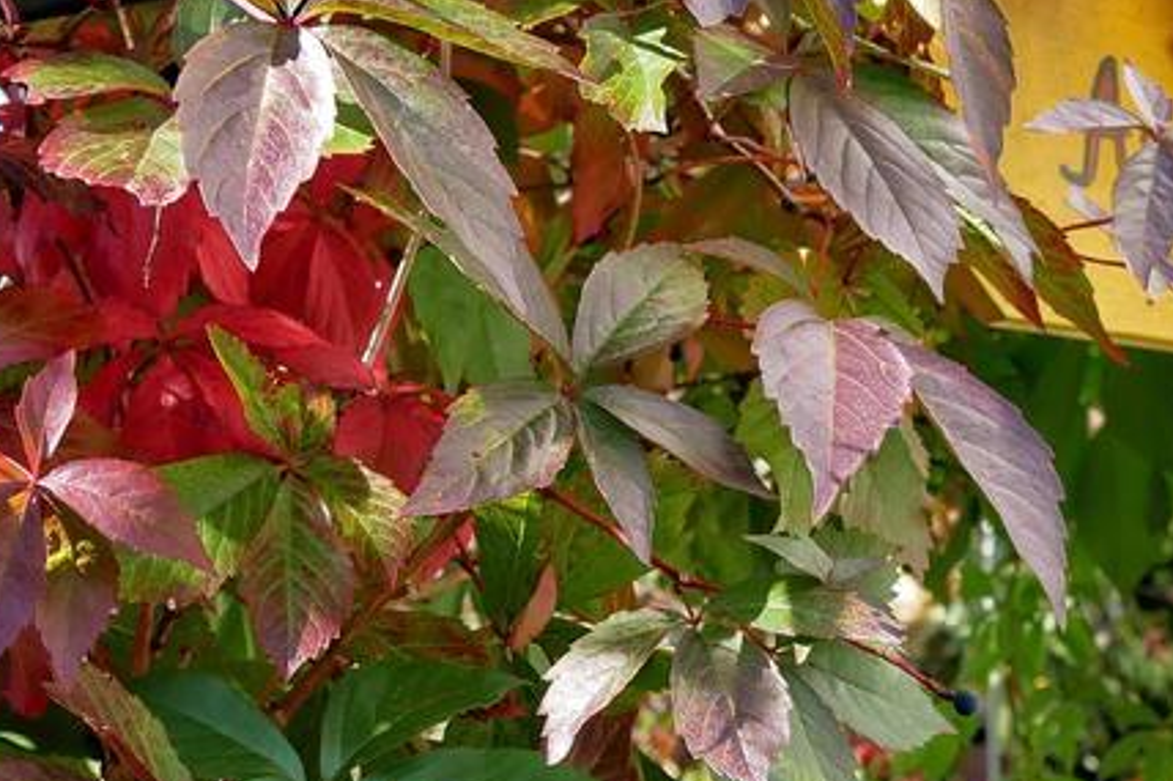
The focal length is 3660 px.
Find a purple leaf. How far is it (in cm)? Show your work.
Location: (450, 171)
Endpoints: (343, 26), (565, 343)
Apparent size = √((565 - 343)² + (343 - 26)²) = 387 px
Actual size ≈ 12.6 cm
Distance = focal length × actual size / apparent size = 3660 × 12.6 / 387 = 119.2 cm
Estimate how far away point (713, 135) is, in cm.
160.5
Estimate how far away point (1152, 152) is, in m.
1.504
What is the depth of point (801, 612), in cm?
129.5
